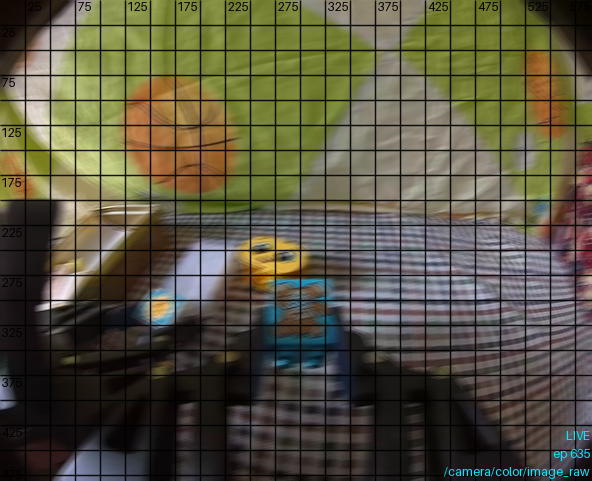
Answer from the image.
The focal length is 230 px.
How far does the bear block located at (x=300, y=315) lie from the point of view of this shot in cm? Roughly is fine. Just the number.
11
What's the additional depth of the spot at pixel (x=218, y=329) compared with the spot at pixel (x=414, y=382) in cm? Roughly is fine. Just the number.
11
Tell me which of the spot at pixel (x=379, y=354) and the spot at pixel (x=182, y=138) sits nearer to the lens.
spot at pixel (x=379, y=354)
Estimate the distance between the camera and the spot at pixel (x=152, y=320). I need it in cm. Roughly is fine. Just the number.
14
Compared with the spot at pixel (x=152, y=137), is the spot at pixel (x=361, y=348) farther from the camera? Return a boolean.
False
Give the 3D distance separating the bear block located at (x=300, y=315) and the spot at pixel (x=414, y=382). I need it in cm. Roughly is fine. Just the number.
6
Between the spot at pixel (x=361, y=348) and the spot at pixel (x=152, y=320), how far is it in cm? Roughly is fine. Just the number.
15
